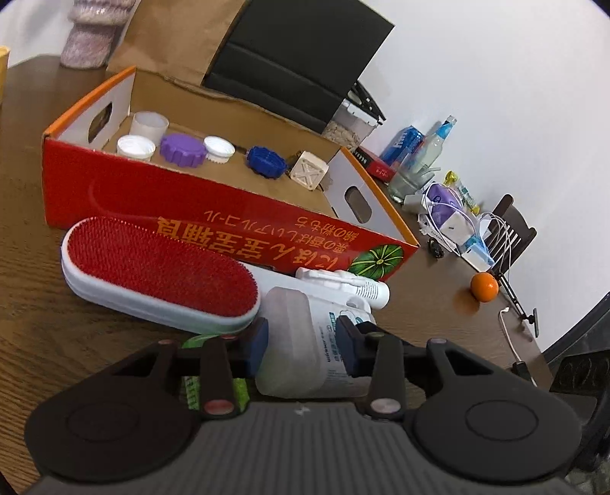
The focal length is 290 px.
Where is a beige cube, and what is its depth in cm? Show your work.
Position in the image: (307, 174)
Opposite edges: (300, 185), (317, 156)
Apparent size = √((317 - 300)² + (185 - 156)²) = 34 px
Physical size ≈ 4.8 cm
Distance = focal length × physical size / apparent size = 290 × 4.8 / 34 = 40.9 cm
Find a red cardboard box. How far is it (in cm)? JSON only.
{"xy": [213, 224], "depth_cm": 18.4}
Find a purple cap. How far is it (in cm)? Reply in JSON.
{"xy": [183, 149], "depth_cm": 26.8}
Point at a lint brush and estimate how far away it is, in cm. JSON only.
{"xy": [159, 270], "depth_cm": 14.9}
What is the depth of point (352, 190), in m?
0.38
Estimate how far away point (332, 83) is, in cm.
47.5
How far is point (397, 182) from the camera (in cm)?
65.7
